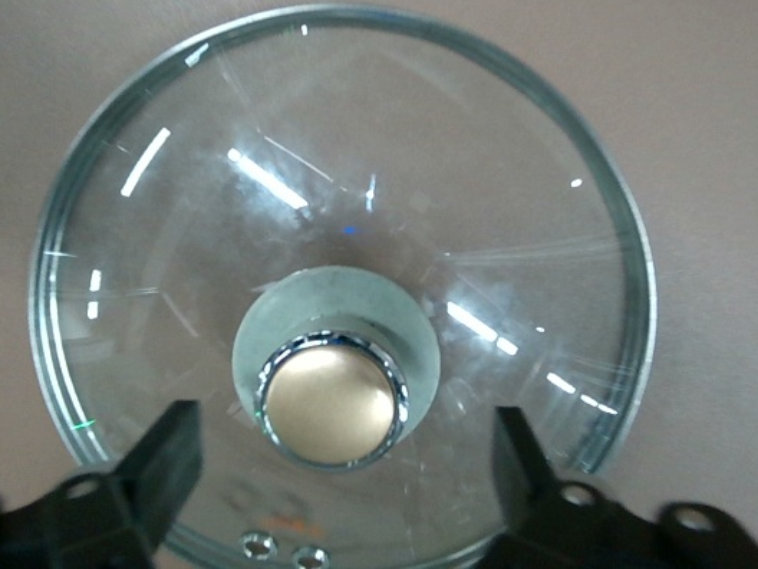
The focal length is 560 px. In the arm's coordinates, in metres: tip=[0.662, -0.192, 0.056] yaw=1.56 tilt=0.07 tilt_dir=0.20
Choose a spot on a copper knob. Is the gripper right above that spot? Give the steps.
Copper knob: at (330, 404)
Where the gripper would land: (347, 440)
Error right in the picture ≈ -0.003 m
Error up in the picture ≈ 0.021 m
Picture right, in the arm's axes = (cos(yaw), sin(yaw)) = (cos(1.56), sin(1.56)) = (0.011, 1.000)
Picture up, in the arm's axes = (-sin(yaw), cos(yaw)) = (-1.000, 0.011)
Move = error right × picture right + error up × picture up = -0.003 × (0.011, 1.000) + 0.021 × (-1.000, 0.011) = (-0.021, -0.003) m
New position = tip + move = (0.662, -0.192) + (-0.021, -0.003) = (0.641, -0.195) m
Distance to move = √((-0.021)² + (-0.003)²) = 0.021 m
Lined up (within 0.02 m)? 0.021 ≥ 0.02, so no
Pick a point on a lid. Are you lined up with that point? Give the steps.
Lid: at (349, 151)
Where the gripper would land: (347, 440)
Error right in the picture ≈ 0.001 m
Error up in the picture ≈ 0.084 m
Picture right, in the arm's axes = (cos(yaw), sin(yaw)) = (cos(1.56), sin(1.56)) = (0.011, 1.000)
Picture up, in the arm's axes = (-sin(yaw), cos(yaw)) = (-1.000, 0.011)
Move = error right × picture right + error up × picture up = 0.001 × (0.011, 1.000) + 0.084 × (-1.000, 0.011) = (-0.084, 0.002) m
New position = tip + move = (0.662, -0.192) + (-0.084, 0.002) = (0.578, -0.190) m
Distance to move = √((-0.084)² + 0.002²) = 0.084 m
Lined up (within 0.02 m)? 0.084 ≥ 0.02, so no
